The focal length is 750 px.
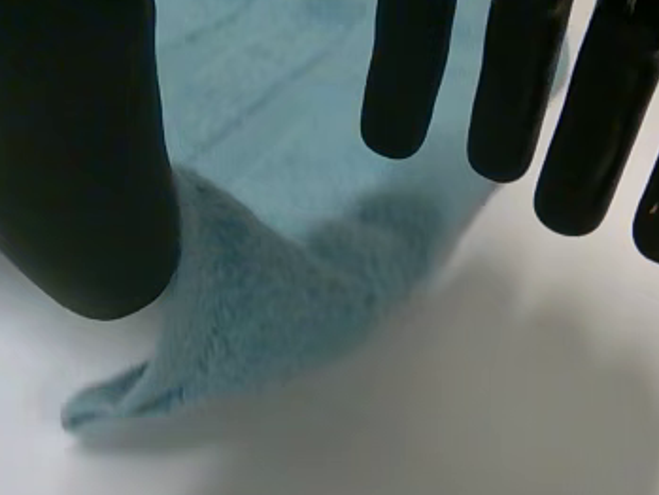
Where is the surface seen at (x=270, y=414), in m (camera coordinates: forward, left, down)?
(0.145, 0.011, 0.032)

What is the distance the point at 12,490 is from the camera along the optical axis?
122 millimetres

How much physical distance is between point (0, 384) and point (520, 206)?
15.7cm

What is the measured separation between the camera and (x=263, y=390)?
14.8cm

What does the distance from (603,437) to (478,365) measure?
3.2 cm

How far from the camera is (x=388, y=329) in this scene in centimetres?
17.2

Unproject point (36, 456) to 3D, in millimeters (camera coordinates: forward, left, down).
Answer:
(128, 48, 35)

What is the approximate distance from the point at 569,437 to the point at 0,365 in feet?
0.376

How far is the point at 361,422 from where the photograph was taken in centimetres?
14.8

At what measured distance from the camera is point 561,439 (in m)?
0.155

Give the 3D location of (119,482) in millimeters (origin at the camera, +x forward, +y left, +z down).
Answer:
(127, 35, 39)

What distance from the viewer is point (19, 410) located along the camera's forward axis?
13.5 cm

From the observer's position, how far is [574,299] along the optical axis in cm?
19.9

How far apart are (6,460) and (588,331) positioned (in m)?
0.136

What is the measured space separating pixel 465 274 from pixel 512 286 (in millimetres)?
13

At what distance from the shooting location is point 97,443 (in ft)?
0.434

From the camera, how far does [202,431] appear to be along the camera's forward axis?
138 millimetres
